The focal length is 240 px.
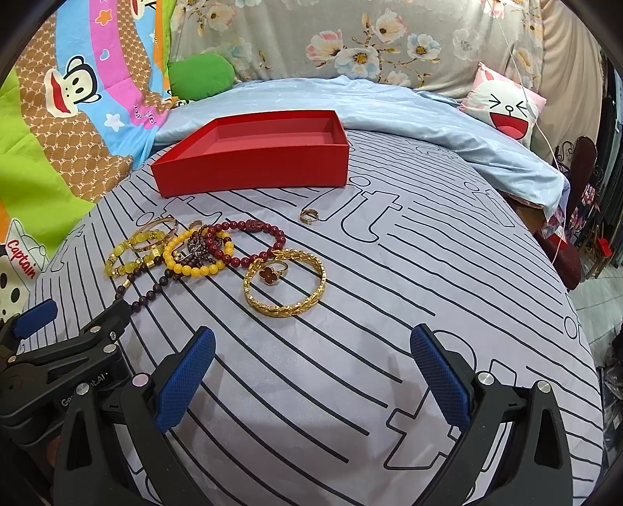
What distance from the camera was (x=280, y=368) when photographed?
0.425ft

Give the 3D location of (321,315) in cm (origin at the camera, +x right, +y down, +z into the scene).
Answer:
(0.6, 3.5, 15.5)

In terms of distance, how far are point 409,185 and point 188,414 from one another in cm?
31.7

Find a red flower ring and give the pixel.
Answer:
(271, 273)

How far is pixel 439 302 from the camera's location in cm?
15.8

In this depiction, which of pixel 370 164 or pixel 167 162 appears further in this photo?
pixel 370 164

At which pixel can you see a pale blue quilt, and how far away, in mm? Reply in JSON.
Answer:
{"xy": [428, 113], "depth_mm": 570}

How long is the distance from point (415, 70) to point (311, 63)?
51.8cm

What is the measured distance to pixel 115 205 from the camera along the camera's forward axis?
26.9 centimetres

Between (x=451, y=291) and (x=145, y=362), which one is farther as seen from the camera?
(x=451, y=291)

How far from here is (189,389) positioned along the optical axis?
0.258 ft

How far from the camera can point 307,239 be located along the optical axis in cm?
20.7

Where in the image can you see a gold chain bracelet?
(286,286)

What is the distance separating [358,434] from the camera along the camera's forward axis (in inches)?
3.91

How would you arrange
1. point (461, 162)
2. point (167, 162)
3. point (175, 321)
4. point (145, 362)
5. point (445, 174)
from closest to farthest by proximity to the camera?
point (145, 362) < point (175, 321) < point (167, 162) < point (445, 174) < point (461, 162)

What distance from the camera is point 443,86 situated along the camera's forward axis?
0.84 meters

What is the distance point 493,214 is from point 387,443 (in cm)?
28.3

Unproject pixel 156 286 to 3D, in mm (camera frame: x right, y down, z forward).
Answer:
(-124, 19, 162)

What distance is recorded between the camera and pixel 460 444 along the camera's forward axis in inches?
1.53

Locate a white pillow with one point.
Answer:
(506, 107)

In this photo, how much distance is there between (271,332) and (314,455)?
0.262 ft
